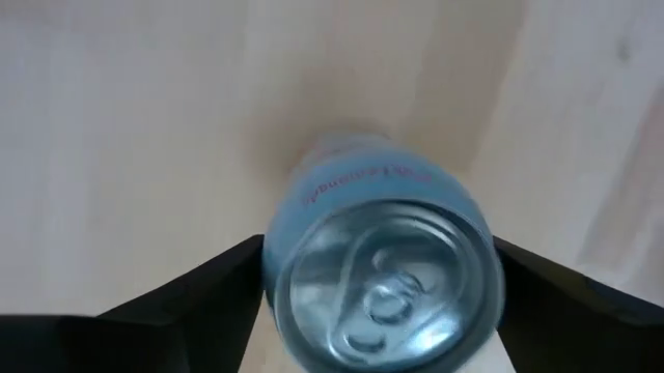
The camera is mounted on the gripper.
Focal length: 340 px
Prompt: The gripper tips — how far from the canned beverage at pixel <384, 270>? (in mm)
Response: Around 32 mm, I'd say.

